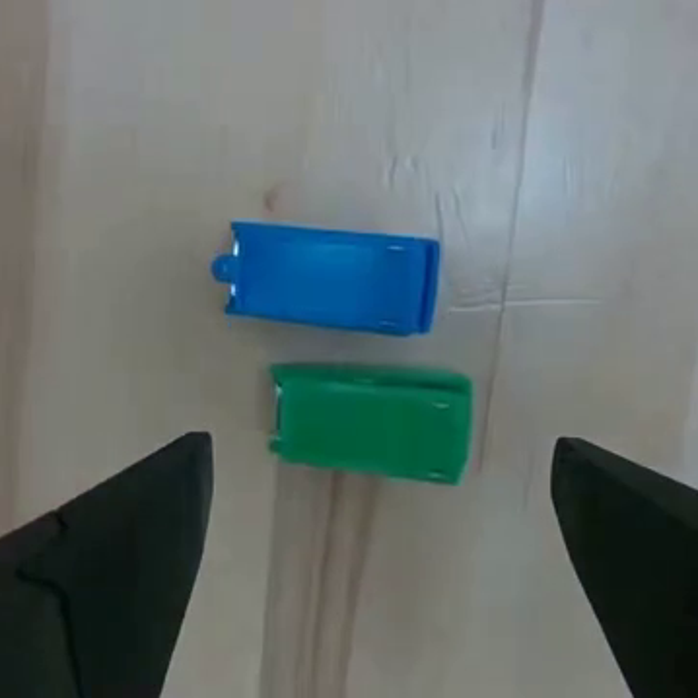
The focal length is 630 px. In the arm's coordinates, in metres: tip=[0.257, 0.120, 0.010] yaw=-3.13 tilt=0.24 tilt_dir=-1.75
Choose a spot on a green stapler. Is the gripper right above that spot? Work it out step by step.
Green stapler: pixel (368, 426)
Going straight down, the gripper lands at: (385, 455)
Offset right in the image ~ -0.003 m
Offset up in the image ~ 0.005 m
Image right, in the arm's axes = (cos(yaw), sin(yaw)) = (cos(-3.13), sin(-3.13)) = (-1.000, -0.012)
Image up, in the arm's axes = (-sin(yaw), cos(yaw)) = (0.012, -1.000)
Move = offset right * image right + offset up * image up = -0.003 * (-1.000, -0.012) + 0.005 * (0.012, -1.000) = (0.003, -0.005) m
Goal = tip + move = (0.257, 0.120) + (0.003, -0.005) = (0.260, 0.115) m
Length of the move = sqrt(0.003**2 + (-0.005)**2) = 0.006 m
Lined up (within 0.02 m)? 0.006 < 0.02, so yes
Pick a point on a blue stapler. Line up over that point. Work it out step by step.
Blue stapler: pixel (335, 277)
Going straight down, the gripper lands at: (385, 455)
Offset right in the image ~ -0.009 m
Offset up in the image ~ 0.031 m
Image right, in the arm's axes = (cos(yaw), sin(yaw)) = (cos(-3.13), sin(-3.13)) = (-1.000, -0.012)
Image up, in the arm's axes = (-sin(yaw), cos(yaw)) = (0.012, -1.000)
Move = offset right * image right + offset up * image up = -0.009 * (-1.000, -0.012) + 0.031 * (0.012, -1.000) = (0.009, -0.031) m
Goal = tip + move = (0.257, 0.120) + (0.009, -0.031) = (0.266, 0.089) m
Length of the move = sqrt(0.009**2 + (-0.031)**2) = 0.032 m
Lined up already (within 0.02 m)? 0.032 >= 0.02, so no
